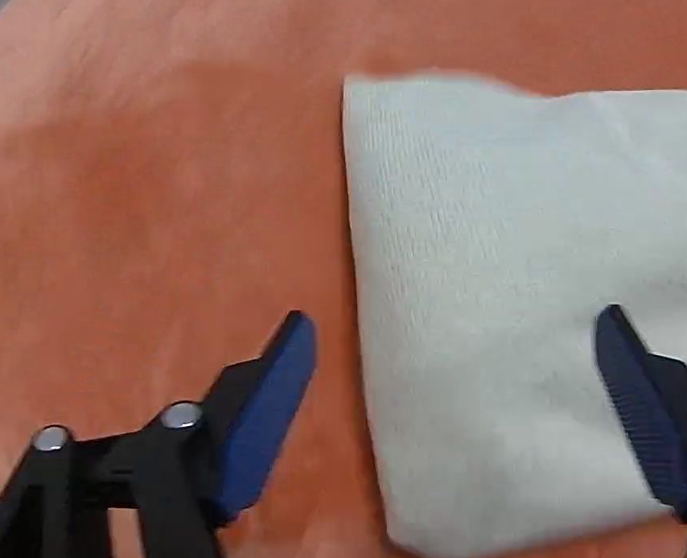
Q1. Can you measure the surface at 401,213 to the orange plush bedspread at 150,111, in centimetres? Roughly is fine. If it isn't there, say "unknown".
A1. Around 18 cm.

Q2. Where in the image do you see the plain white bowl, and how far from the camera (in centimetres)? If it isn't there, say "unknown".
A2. unknown

